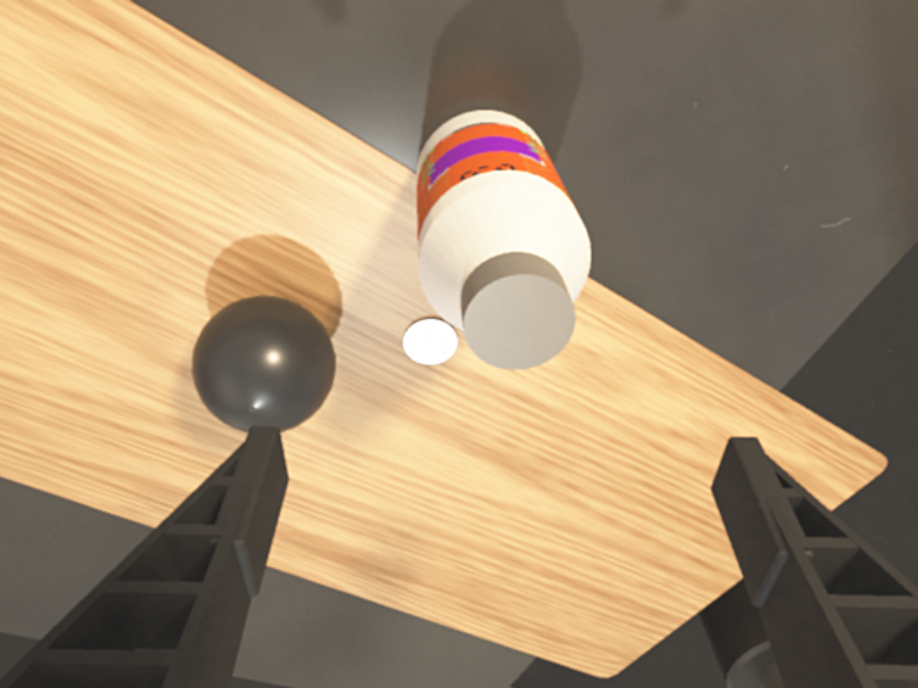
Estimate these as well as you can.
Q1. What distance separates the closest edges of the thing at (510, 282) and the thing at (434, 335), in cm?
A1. approximately 4.1 centimetres

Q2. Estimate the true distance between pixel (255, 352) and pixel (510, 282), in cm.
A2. approximately 11.9 centimetres

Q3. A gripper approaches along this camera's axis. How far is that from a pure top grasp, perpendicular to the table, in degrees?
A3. approximately 34°

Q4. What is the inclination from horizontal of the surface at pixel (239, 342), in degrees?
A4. approximately 53°

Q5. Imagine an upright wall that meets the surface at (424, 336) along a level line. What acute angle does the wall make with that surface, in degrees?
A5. approximately 90°

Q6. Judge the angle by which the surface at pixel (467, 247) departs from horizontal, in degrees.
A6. approximately 58°

